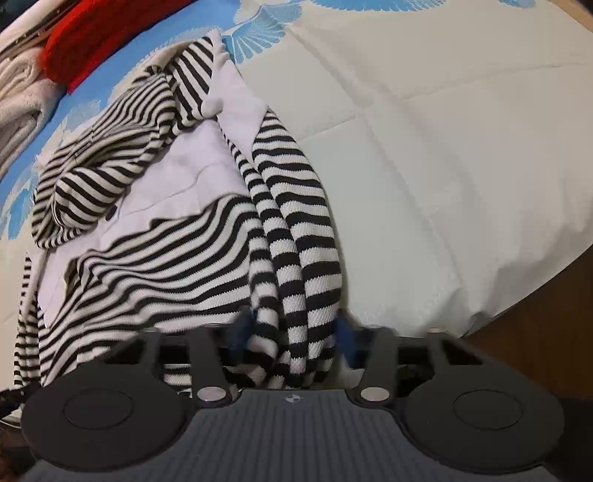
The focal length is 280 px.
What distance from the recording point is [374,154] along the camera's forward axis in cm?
21.0

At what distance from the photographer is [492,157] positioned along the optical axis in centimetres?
18.4

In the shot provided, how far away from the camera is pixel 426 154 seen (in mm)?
199

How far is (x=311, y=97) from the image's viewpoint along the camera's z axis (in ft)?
0.81

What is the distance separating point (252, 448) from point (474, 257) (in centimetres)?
18.5

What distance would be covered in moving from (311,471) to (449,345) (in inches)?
2.48

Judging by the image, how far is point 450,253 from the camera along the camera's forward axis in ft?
0.56

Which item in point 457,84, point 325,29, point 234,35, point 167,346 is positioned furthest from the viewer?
point 234,35

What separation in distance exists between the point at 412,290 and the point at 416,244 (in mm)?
32

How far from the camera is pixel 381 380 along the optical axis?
62 mm

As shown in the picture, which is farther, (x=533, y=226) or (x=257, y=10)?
(x=257, y=10)

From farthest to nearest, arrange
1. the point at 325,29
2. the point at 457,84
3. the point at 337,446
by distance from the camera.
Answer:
the point at 325,29 > the point at 457,84 > the point at 337,446

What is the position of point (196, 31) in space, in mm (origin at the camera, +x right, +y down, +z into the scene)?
(-207, -457, 423)

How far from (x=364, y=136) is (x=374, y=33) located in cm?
19.5

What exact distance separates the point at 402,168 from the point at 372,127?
1.93 inches

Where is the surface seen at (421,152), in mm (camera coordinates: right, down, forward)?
(103, -79, 201)

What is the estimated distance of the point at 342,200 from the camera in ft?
0.67

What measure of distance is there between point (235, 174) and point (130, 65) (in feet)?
1.86

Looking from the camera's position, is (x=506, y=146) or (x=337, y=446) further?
(x=506, y=146)

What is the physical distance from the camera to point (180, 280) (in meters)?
0.21

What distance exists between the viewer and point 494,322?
147 mm

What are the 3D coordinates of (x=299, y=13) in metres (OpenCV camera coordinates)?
(0.007, -0.382, 0.331)

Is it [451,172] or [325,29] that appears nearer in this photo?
[451,172]
